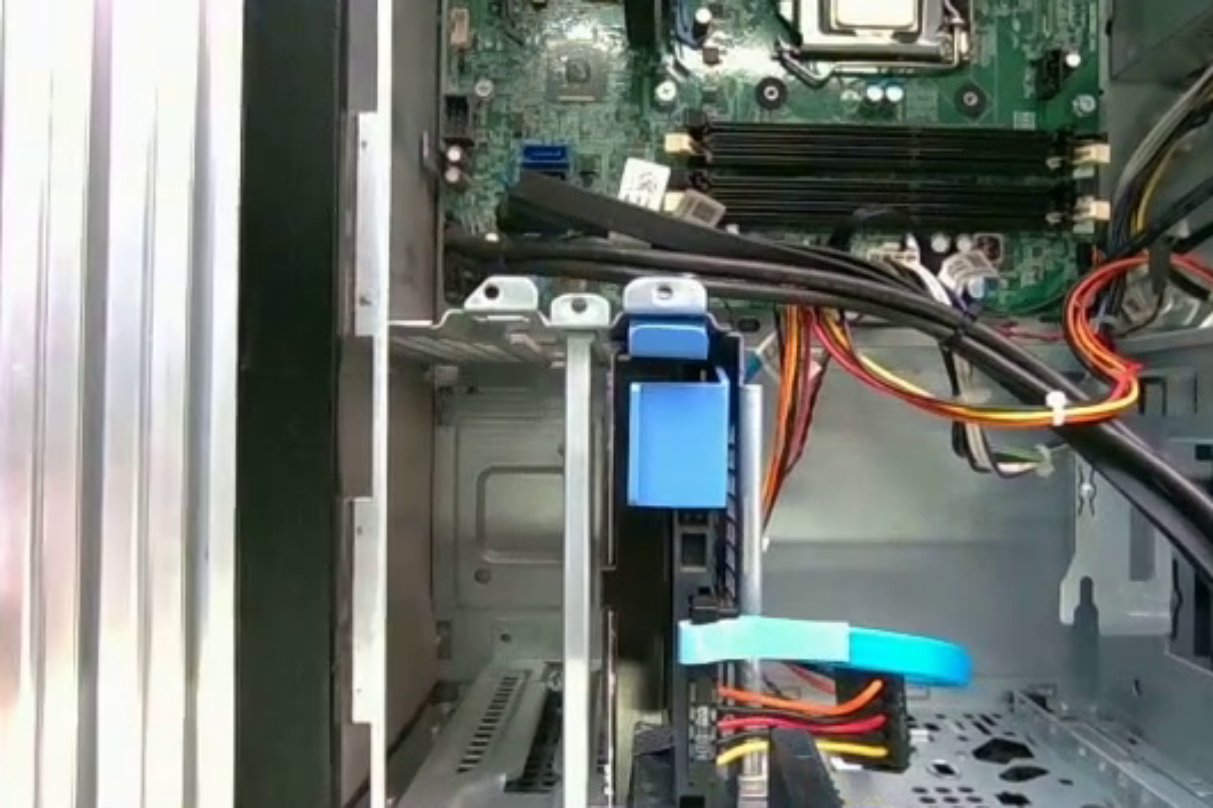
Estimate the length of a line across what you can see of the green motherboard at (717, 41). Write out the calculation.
Real span ≈ 24.7 cm
Endpoints: (445, 41), (1099, 41)
Apparent span = 1099 - 445 = 654 px
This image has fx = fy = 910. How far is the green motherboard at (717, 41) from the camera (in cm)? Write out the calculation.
Distance from the camera = focal length × real span / apparent span = 910 × 24.7 / 654 = 34.4 cm
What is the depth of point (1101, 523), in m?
0.295
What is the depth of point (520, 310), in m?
0.189
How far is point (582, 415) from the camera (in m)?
0.194
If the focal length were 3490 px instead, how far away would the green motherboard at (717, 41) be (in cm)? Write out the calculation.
Distance from the camera = focal length × real span / apparent span = 3490 × 24.7 / 654 = 131.8 cm
